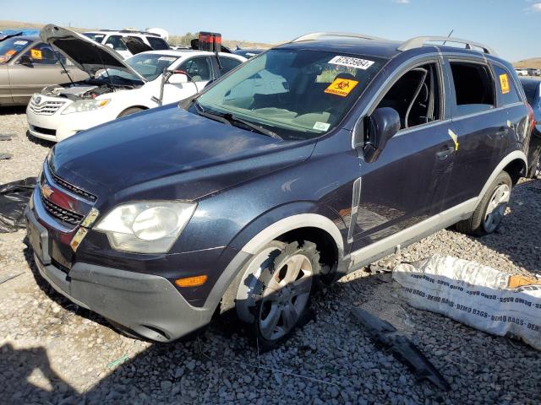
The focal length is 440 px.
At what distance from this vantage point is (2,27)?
5428 cm

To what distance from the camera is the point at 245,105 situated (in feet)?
11.1

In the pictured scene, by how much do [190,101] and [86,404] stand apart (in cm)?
241

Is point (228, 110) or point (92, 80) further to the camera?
point (92, 80)

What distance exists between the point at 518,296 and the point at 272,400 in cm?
192

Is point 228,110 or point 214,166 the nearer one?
point 214,166

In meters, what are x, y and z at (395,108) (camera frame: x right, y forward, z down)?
(1.02, 3.58, -0.77)

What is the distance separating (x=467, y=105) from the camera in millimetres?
3801

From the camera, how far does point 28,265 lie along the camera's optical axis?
3381 mm

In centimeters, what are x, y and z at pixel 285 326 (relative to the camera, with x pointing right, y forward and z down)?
(10, 283, 80)

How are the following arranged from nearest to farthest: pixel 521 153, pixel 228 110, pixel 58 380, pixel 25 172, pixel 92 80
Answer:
pixel 58 380, pixel 228 110, pixel 521 153, pixel 25 172, pixel 92 80

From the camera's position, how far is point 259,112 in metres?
3.19

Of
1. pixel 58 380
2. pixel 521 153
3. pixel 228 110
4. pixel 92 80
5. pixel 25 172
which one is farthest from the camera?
pixel 92 80

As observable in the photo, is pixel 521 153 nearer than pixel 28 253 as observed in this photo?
No

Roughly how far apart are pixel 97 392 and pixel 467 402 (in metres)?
2.07

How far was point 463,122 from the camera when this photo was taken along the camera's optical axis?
12.0 feet

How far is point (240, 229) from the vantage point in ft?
7.34

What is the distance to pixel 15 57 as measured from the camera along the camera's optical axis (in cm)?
881

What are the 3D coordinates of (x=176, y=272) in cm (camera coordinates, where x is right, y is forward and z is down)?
(-46, 215, 34)

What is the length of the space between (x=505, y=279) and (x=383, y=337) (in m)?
1.16

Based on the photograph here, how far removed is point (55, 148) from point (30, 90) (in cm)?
719

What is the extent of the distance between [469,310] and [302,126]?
184cm

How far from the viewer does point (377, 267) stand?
12.9 ft
